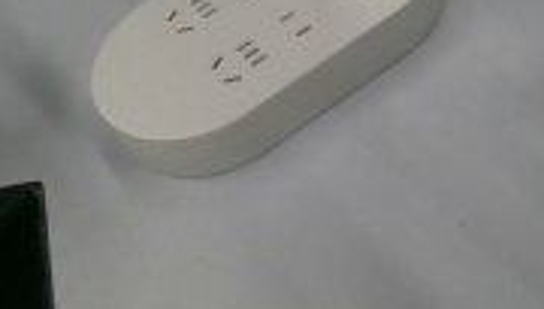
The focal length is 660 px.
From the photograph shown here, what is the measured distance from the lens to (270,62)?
0.28 m

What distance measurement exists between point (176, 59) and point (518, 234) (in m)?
0.17

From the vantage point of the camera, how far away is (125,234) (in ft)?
0.95

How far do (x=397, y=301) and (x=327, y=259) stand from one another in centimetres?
3.2

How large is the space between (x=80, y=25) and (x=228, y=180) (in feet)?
0.51

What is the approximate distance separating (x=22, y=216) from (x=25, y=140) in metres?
0.27

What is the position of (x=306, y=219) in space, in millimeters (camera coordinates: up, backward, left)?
(-27, -271, -15)

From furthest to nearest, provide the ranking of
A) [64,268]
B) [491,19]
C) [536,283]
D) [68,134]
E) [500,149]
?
[68,134]
[491,19]
[64,268]
[500,149]
[536,283]

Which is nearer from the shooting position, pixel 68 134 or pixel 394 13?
pixel 394 13

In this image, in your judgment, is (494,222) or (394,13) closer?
(494,222)

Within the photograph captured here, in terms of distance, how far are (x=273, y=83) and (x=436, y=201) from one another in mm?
83

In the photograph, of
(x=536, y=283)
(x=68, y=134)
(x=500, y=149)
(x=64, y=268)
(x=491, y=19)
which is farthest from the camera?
(x=68, y=134)

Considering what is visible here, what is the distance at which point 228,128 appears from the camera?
27.3 cm

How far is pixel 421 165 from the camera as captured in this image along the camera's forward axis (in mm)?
273

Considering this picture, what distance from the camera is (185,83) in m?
0.29

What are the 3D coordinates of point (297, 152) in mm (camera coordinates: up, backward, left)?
(1, -292, -12)

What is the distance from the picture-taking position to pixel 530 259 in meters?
0.24

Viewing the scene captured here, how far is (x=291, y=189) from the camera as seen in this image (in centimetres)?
28.2

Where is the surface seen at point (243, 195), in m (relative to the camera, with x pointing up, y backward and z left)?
(-0.018, -0.287, 0.012)

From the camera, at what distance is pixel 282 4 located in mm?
304

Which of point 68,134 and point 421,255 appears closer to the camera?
point 421,255

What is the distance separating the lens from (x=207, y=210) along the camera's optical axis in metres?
0.29

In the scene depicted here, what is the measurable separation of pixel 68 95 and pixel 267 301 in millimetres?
168
